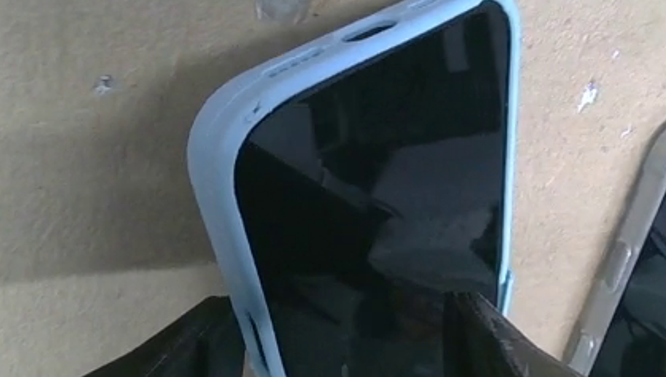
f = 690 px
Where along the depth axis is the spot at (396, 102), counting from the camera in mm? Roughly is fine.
126

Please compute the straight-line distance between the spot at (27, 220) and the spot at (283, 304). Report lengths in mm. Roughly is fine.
53

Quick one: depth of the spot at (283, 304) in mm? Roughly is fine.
135

